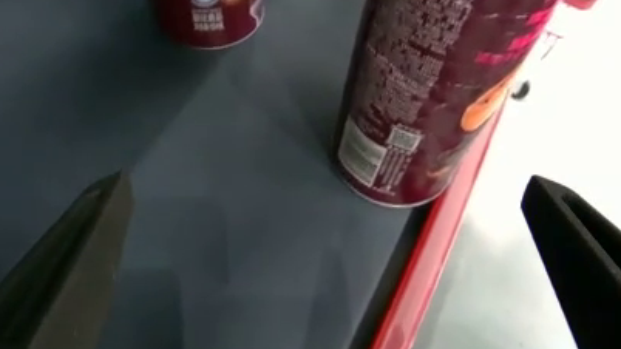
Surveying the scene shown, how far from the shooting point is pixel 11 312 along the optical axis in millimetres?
77

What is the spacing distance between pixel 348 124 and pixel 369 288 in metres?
0.074

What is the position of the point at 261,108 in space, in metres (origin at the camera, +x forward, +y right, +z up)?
(0.269, -0.026, 0.034)

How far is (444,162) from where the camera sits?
0.735 ft

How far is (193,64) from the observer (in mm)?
282

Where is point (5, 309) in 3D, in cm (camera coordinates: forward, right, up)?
(7.7, -4.8, -2.1)

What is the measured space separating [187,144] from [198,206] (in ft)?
0.117

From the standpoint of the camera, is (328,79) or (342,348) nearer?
(342,348)

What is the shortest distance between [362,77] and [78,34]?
0.174 meters

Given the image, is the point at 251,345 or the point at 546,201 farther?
the point at 251,345

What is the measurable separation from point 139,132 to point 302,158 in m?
0.083

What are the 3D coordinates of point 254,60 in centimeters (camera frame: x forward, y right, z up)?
(28.6, -3.2, 6.2)

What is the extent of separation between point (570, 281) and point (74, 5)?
0.295 m

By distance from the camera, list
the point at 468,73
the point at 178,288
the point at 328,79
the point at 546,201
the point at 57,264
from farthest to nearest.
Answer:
the point at 328,79
the point at 178,288
the point at 468,73
the point at 546,201
the point at 57,264

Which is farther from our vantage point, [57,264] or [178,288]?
[178,288]

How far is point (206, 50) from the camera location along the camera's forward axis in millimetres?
288

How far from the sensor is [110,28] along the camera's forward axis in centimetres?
29.0

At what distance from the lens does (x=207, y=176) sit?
245 mm

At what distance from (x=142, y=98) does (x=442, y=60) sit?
0.526ft

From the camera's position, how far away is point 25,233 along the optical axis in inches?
8.71

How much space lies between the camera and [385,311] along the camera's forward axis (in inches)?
9.00

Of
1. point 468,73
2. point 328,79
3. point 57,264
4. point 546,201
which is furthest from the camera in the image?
point 328,79

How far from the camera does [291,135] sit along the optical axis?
262 mm
